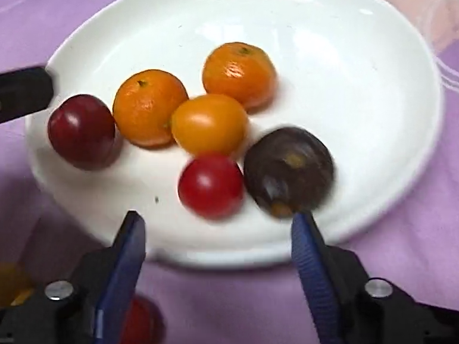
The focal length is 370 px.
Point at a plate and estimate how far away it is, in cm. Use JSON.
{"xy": [359, 78], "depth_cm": 22.6}
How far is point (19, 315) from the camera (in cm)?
6.2
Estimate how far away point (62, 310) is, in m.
0.068
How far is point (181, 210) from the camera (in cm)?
17.9
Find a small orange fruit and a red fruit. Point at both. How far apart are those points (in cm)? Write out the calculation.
Small orange fruit: pixel (147, 99), depth: about 19.1 cm
Red fruit: pixel (210, 183), depth: about 15.9 cm
Gap across the image: about 5.2 cm
Depth gap = 19.1 - 15.9 = 3.2 cm
Distance = sqrt(gap across the image^2 + depth gap^2) = sqrt(5.2^2 + 3.2^2) = 6.1 cm
